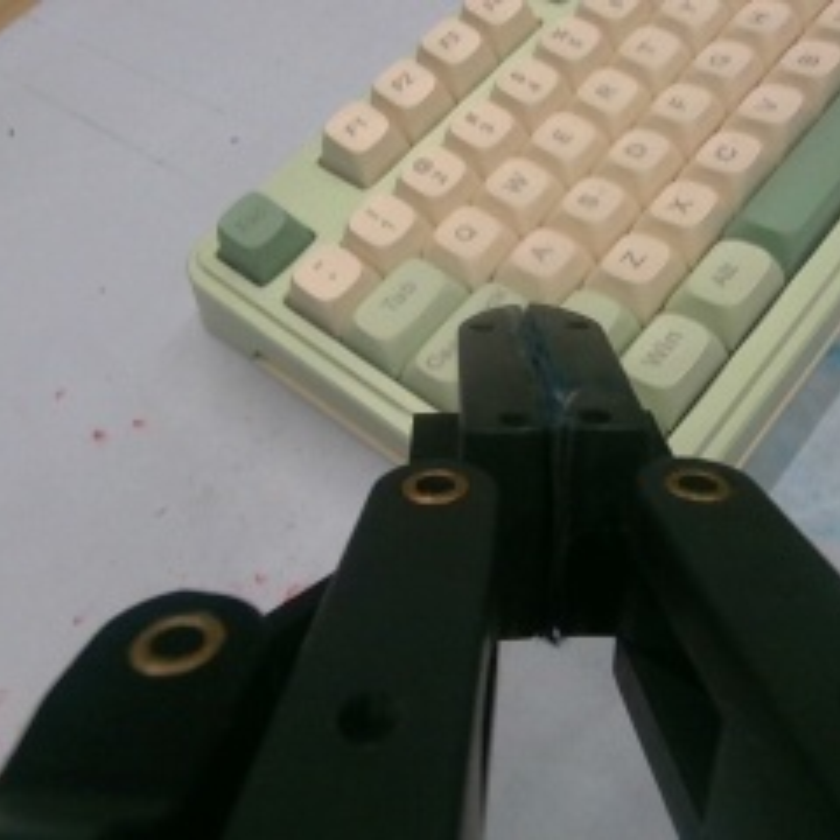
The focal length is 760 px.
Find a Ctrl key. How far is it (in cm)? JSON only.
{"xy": [264, 236], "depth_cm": 18.5}
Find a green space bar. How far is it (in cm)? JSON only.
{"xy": [796, 208], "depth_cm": 16.8}
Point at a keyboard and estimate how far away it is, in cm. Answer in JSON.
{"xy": [666, 166], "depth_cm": 18.2}
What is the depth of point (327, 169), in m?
0.205
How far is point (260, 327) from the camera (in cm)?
18.5
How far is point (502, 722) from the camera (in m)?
0.154
